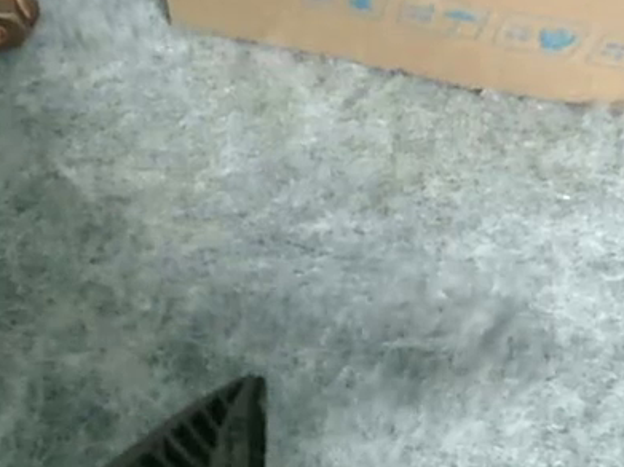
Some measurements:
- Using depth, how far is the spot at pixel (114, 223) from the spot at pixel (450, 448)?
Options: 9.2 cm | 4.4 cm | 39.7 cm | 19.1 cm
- 9.2 cm
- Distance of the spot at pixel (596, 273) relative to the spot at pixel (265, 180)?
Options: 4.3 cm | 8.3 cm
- 8.3 cm
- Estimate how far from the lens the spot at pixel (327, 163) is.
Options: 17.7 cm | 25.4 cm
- 17.7 cm
